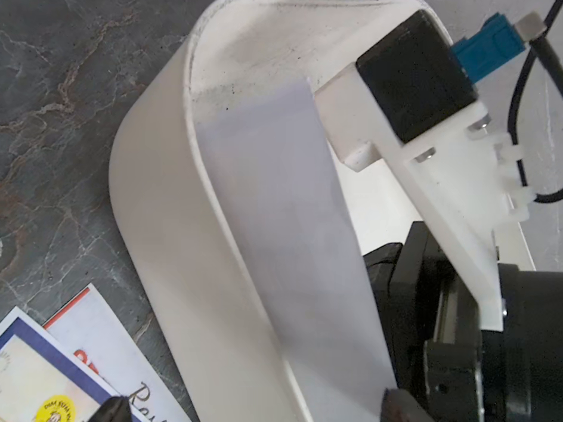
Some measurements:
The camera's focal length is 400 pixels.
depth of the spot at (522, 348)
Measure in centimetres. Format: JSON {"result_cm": 12.9}
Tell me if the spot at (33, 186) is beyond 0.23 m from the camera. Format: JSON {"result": false}
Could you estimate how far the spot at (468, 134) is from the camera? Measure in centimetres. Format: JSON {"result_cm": 12.8}
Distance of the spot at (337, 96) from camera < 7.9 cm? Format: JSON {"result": false}
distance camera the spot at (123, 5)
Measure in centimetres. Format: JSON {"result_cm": 18.5}
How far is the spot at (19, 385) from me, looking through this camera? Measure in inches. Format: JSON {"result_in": 5.1}
